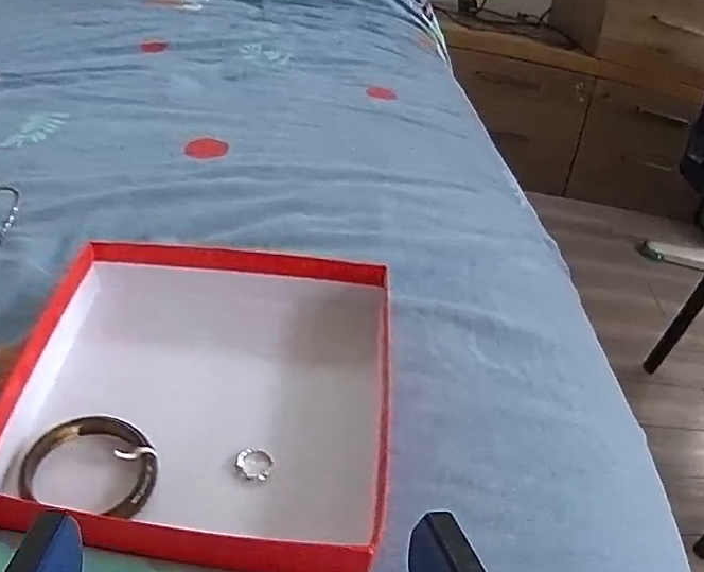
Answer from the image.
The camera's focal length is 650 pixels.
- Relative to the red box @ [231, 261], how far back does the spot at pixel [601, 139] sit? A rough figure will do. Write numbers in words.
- one hundred thirty centimetres
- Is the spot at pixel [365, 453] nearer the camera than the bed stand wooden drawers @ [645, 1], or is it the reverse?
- the spot at pixel [365, 453]
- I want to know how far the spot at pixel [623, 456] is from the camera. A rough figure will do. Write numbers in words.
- thirty-nine centimetres
